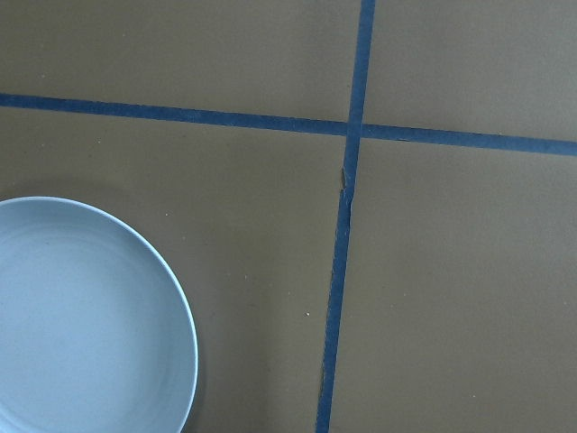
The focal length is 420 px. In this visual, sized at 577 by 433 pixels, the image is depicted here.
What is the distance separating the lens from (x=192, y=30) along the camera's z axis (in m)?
0.311

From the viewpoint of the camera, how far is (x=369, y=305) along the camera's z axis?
313mm

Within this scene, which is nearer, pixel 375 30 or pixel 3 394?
pixel 375 30

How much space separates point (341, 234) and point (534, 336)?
16.0 centimetres

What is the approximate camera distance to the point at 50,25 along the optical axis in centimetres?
31.7

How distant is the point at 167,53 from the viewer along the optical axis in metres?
0.313

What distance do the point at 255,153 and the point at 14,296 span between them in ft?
0.714

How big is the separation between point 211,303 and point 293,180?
0.114 m

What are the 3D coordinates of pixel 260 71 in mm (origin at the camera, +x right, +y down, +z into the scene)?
(-22, -106, 309)

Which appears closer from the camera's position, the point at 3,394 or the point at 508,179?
the point at 508,179

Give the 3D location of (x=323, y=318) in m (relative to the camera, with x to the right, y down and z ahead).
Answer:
(0.025, 0.079, 0.316)

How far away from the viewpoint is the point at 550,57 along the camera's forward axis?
29.6cm

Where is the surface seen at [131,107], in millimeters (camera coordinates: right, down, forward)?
(-120, -82, 317)

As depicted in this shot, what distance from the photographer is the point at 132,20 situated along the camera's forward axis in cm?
31.3

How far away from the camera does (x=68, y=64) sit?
12.52 inches

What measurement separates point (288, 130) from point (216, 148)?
0.181ft

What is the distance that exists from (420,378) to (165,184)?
9.54 inches

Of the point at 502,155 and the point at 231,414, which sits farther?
the point at 231,414

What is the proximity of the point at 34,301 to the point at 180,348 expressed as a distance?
12.2 cm

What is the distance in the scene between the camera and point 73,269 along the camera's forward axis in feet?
1.050

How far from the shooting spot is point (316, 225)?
312mm
